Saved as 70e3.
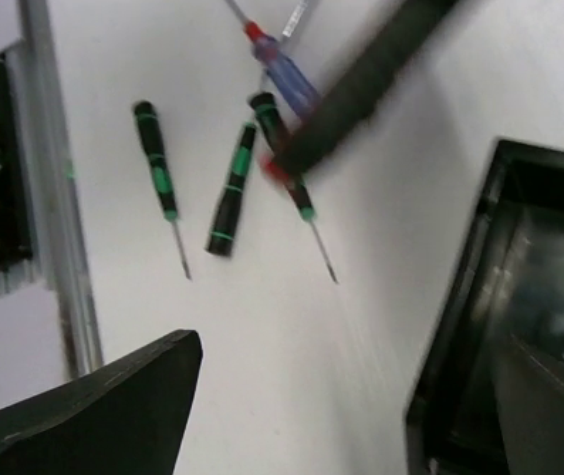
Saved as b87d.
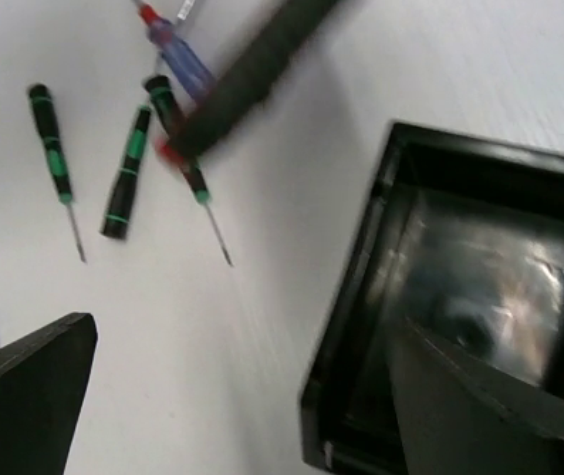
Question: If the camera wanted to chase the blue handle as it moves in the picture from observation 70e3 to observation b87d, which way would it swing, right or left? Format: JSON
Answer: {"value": "left"}

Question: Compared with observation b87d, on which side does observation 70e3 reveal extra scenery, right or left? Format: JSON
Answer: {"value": "left"}

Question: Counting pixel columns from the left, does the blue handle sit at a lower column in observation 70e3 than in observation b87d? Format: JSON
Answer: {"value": "no"}

